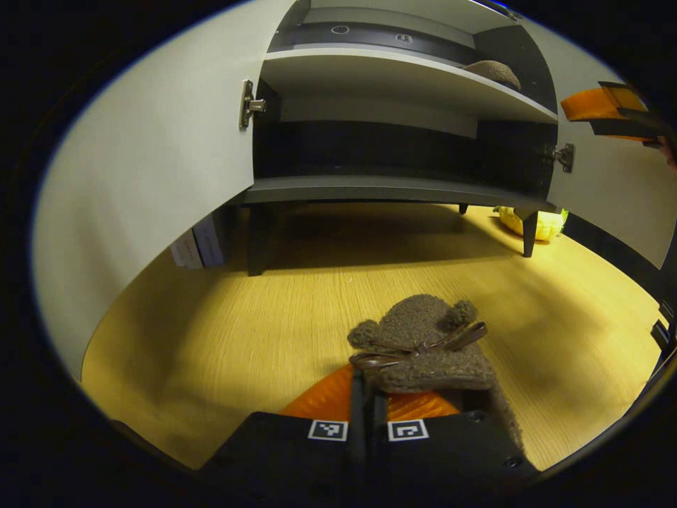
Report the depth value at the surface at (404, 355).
It's about 113 mm away.
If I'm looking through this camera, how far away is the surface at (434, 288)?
Approximately 256 mm.
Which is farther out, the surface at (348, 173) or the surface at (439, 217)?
Probably the surface at (439, 217).
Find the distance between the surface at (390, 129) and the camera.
Somewhere near 424 mm.
